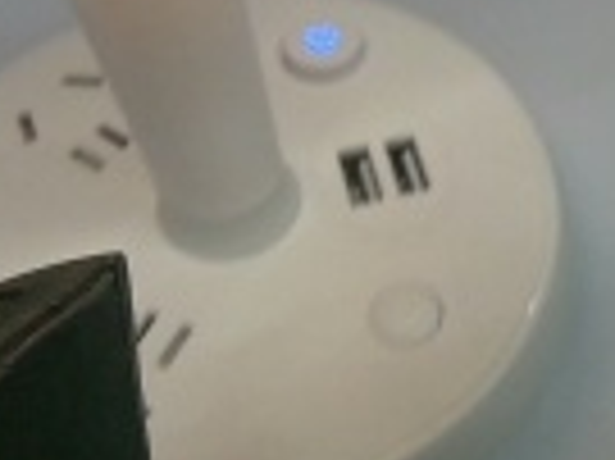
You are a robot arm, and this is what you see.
Compute the depth difference, the point at column 257, row 207 minus the point at column 6, row 316.
(A) 5 cm
(B) 8 cm
Answer: (B)
I'd like the distance from the camera to the point at column 312, row 93.
(A) 40 cm
(B) 19 cm
Answer: (B)
Give the depth of the point at column 343, row 348 relative to the camera.
(A) 2 cm
(B) 4 cm
(C) 8 cm
(D) 16 cm
Answer: (D)
What's the camera's distance to the point at column 179, row 421?
(A) 3 cm
(B) 2 cm
(C) 7 cm
(D) 16 cm
Answer: (D)
please estimate depth for the point at column 512, row 293
(A) 9 cm
(B) 16 cm
Answer: (B)
Is it more than 26 cm from the camera to the point at column 125, row 179?
(A) No
(B) Yes
Answer: (A)
Estimate the real-world distance between the point at column 512, row 293 and the point at column 257, row 207.
(A) 9 cm
(B) 4 cm
Answer: (B)
